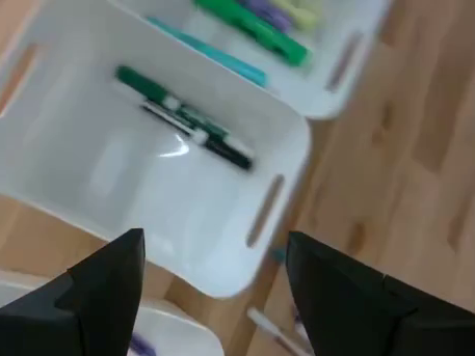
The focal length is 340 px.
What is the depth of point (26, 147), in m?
0.254
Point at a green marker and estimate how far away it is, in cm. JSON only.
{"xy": [184, 117], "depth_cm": 28.2}
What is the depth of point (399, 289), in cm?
6.9
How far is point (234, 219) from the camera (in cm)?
29.0
